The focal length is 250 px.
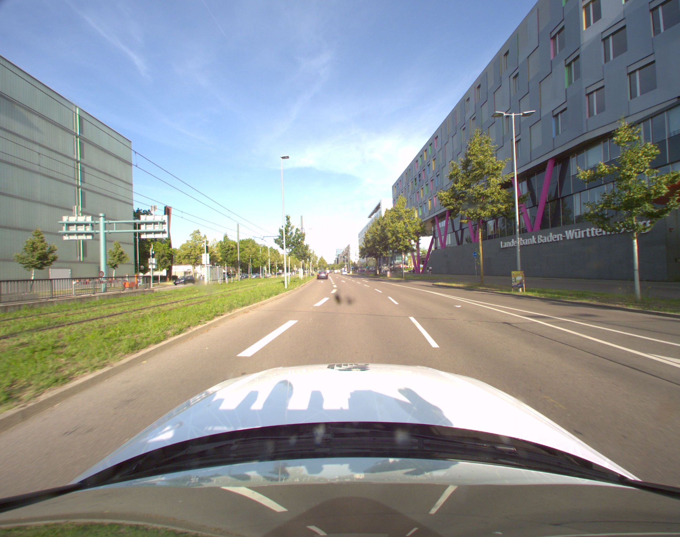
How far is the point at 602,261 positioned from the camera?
2060cm

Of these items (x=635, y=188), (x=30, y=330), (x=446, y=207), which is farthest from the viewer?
(x=446, y=207)

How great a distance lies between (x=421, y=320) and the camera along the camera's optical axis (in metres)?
7.12

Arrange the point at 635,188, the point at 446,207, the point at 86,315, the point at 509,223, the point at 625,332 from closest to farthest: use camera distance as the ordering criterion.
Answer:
the point at 625,332
the point at 86,315
the point at 635,188
the point at 446,207
the point at 509,223

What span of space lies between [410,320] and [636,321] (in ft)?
18.9

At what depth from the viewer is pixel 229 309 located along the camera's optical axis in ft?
28.4

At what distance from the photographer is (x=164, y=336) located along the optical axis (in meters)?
5.30

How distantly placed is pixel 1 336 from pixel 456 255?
4676cm

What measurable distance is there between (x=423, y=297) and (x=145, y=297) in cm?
1710

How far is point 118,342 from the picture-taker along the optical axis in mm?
5033

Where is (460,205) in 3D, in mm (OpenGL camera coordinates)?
(9148, 4789, -20206)

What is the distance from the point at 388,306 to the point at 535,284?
16469 mm

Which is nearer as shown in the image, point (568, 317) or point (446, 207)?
point (568, 317)

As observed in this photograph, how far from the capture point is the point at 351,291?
1713 cm

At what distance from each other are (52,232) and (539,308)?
51.2 metres

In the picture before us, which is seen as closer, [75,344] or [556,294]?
[75,344]

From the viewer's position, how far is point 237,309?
8771mm

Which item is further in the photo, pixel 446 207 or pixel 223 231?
pixel 223 231

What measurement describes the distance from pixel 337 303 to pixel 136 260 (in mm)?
56910

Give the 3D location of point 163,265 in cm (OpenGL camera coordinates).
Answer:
(-3373, 28, -4737)

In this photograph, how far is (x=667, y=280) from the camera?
16.8 m

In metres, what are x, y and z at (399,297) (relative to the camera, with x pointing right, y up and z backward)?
(2.74, -1.53, -12.68)

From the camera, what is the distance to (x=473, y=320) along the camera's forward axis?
6.92m
